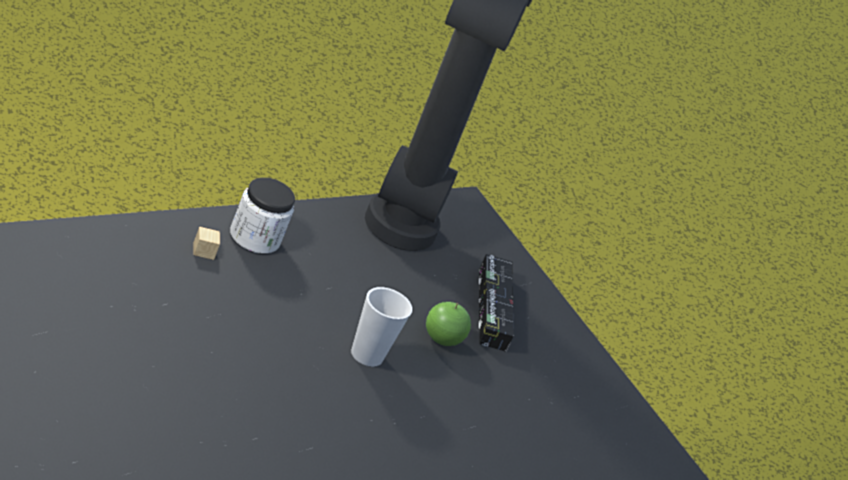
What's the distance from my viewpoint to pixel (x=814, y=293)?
Its depth is about 7.21 metres.
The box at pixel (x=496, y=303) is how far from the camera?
Roughly 4.98 metres from the viewpoint.
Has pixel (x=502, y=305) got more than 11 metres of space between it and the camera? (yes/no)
no
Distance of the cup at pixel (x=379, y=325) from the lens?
I'd say 4.74 metres.
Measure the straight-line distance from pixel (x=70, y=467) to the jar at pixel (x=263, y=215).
They're about 0.67 metres apart.
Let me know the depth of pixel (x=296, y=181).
Estimated at 6.85 metres.
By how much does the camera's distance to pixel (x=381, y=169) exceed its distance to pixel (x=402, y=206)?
I'd say 1.94 metres.
